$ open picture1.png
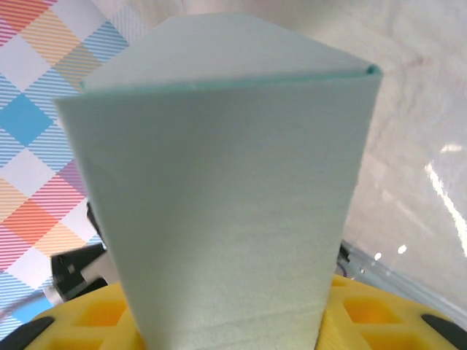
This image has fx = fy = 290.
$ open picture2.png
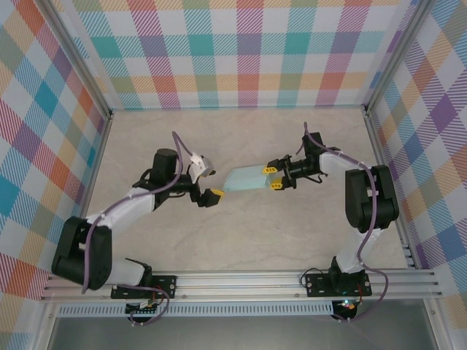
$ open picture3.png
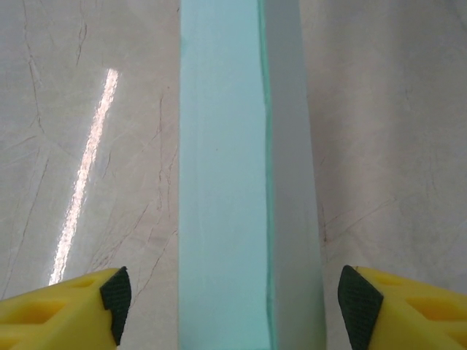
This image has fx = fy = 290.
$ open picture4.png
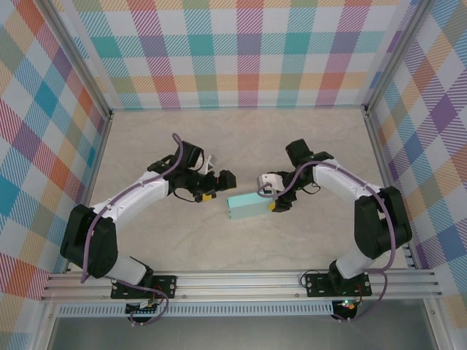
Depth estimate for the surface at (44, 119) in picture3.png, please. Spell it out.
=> One hundred eighty-eight millimetres
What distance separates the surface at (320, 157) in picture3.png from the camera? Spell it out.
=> One hundred ninety-seven millimetres
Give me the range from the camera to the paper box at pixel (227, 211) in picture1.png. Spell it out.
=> Forty-nine millimetres
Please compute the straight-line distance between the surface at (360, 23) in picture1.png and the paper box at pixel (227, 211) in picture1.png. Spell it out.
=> One hundred nineteen millimetres
